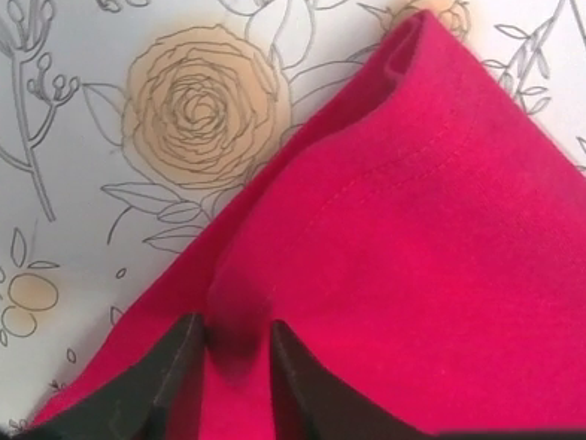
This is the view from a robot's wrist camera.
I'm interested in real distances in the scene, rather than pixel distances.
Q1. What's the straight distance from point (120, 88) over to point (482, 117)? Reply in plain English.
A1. The vector from point (120, 88) to point (482, 117) has a length of 0.086 m.

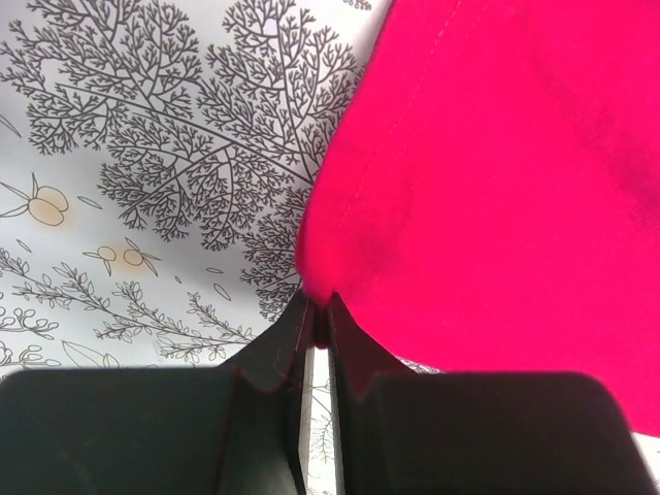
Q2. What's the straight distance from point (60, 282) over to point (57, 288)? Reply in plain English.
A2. The vector from point (60, 282) to point (57, 288) has a length of 0.004 m.

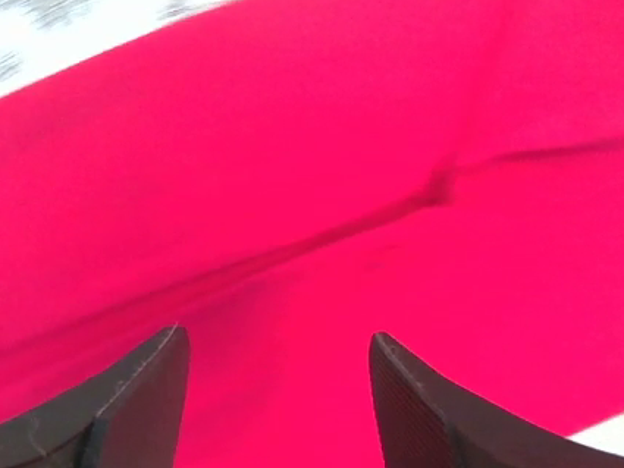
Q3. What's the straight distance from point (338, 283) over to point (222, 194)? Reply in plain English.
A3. The vector from point (338, 283) to point (222, 194) has a length of 0.063 m.

